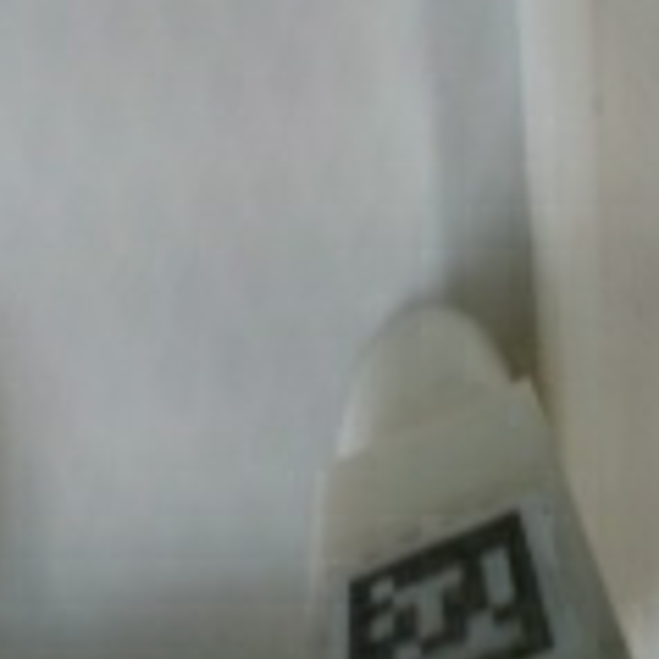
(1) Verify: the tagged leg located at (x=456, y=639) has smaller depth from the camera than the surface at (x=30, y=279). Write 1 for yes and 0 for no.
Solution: 1
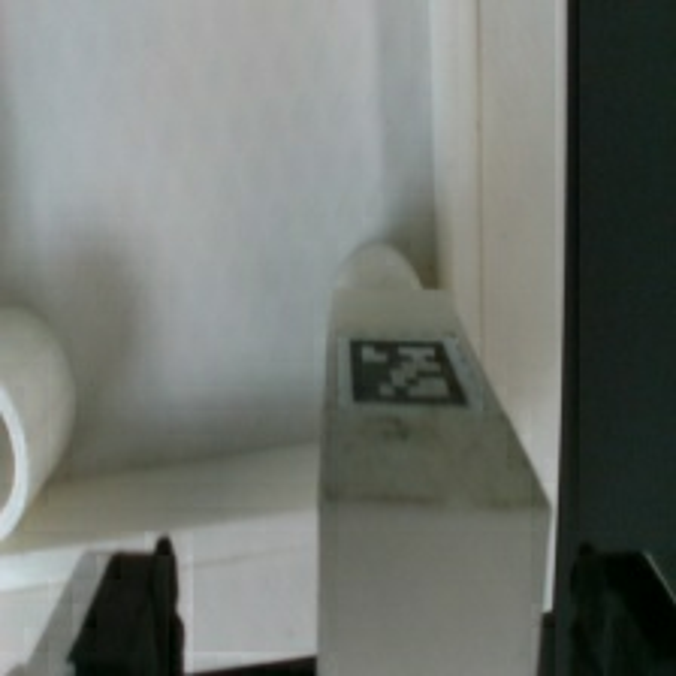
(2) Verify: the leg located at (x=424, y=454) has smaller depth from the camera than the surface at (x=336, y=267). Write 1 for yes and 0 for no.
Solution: 1
